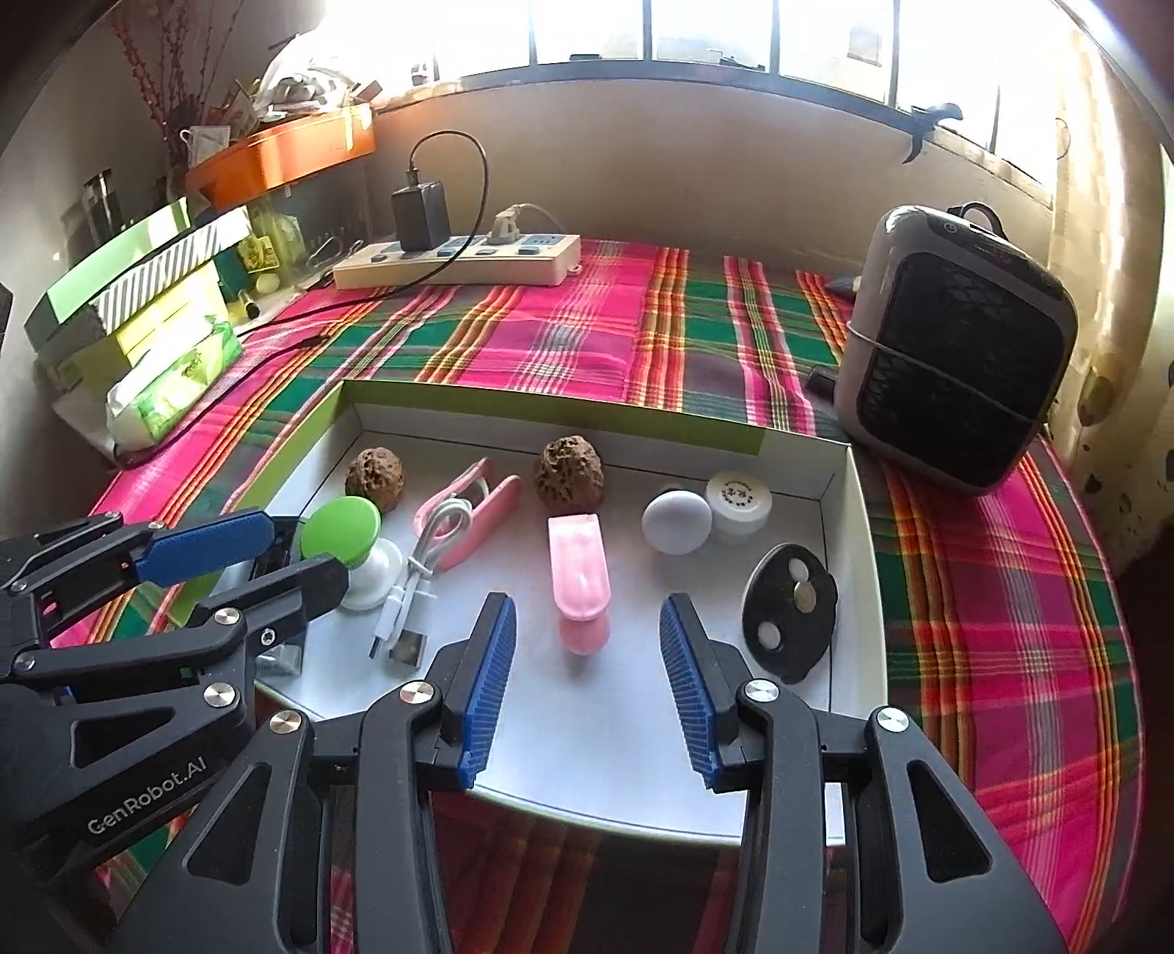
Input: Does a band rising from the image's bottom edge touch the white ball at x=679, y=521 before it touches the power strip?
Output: Yes.
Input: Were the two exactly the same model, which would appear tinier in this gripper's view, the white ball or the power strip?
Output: The power strip.
